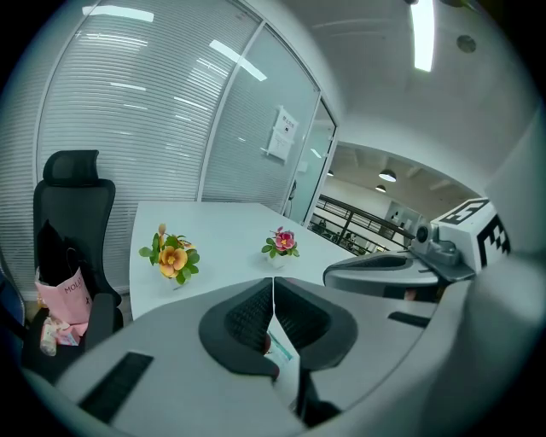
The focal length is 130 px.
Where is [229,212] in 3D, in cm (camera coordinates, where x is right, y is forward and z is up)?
(-27.5, 83.3, 2.6)

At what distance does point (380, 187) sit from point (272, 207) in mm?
3371

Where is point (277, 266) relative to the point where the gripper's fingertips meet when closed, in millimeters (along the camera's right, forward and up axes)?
(15, 334, -129)

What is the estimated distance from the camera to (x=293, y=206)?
2007mm

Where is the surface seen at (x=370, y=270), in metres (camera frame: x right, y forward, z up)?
(0.087, 0.091, -0.048)

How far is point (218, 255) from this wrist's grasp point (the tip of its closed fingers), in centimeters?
37.2

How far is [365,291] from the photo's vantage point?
0.271ft

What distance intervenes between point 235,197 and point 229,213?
31.5 centimetres

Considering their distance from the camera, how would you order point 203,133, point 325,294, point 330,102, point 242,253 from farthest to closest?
point 330,102
point 203,133
point 242,253
point 325,294

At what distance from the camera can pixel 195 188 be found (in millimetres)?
802

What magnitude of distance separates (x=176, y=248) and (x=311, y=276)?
446mm

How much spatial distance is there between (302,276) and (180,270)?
390 mm

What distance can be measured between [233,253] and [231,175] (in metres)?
0.718

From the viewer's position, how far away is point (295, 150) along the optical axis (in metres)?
1.404

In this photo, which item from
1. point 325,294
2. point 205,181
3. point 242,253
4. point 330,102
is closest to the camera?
point 325,294

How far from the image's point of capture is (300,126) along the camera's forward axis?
1291mm

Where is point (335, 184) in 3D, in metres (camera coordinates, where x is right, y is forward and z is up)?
(2.099, 3.892, 1.021)

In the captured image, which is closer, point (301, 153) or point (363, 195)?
point (301, 153)

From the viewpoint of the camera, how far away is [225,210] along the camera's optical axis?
2.747 feet

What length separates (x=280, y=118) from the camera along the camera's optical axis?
1039 mm

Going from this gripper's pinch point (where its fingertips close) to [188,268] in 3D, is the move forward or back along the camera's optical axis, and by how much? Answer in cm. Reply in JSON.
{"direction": "forward", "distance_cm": 11.8}

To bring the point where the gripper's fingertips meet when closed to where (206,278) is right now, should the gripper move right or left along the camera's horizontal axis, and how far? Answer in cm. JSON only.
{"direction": "left", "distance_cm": 18.8}

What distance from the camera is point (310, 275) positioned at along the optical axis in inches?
18.13

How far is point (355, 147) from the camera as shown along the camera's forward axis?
6.619 feet

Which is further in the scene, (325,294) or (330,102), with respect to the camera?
(330,102)

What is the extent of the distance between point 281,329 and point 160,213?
69.0cm
